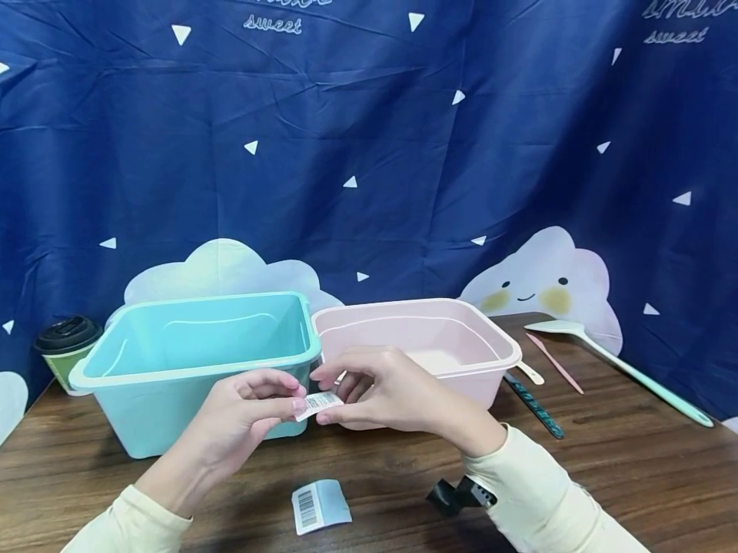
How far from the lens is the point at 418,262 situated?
0.716m

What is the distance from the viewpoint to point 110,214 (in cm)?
55.2

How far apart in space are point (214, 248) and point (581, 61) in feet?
2.160

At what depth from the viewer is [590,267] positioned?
748mm

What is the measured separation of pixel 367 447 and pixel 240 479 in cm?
16.8

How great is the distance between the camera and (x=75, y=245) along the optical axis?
0.555m

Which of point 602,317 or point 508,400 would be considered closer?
point 508,400

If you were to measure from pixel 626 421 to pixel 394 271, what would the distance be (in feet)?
1.429

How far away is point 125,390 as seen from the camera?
0.403 metres

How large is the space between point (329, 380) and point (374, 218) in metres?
0.375

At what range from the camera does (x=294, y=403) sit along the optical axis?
0.343 metres

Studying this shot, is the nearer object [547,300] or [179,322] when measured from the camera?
[179,322]

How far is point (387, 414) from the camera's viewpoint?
1.065ft

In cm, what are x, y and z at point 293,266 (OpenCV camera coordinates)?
(-14.4, -2.2, 68.3)

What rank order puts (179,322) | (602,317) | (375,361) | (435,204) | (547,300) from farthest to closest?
1. (547,300)
2. (602,317)
3. (435,204)
4. (179,322)
5. (375,361)

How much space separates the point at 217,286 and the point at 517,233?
559 mm

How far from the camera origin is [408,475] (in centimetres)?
46.1

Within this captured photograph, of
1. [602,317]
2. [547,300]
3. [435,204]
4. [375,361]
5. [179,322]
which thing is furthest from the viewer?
[547,300]

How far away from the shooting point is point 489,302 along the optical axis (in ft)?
2.742

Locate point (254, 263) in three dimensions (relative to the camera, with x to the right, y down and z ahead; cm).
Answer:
(-20.4, -2.5, 63.5)

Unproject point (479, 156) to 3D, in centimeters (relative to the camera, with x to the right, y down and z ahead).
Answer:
(18.4, -22.4, 63.4)

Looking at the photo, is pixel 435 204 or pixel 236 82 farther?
pixel 435 204

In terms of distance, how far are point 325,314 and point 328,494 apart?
0.274 metres
